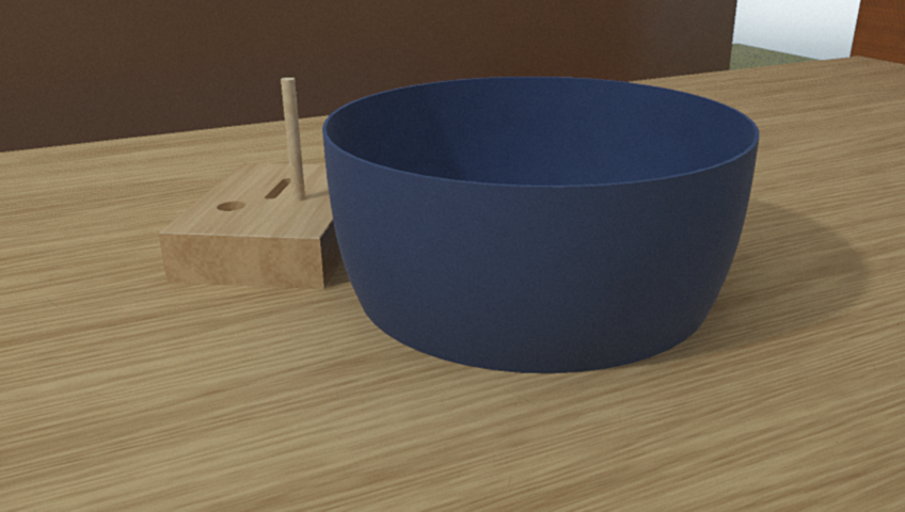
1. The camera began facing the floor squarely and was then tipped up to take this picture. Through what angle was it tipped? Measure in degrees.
About 66°
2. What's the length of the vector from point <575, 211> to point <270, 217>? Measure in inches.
About 7.4in
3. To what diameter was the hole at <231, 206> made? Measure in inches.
About 0.6in
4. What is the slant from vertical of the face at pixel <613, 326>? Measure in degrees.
About 12°
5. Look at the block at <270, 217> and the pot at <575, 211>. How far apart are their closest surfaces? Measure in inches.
About 0.3in
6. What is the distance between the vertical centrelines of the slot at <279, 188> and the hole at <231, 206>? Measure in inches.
About 1.4in
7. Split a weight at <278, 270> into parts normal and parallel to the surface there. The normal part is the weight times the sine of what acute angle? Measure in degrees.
About 0°
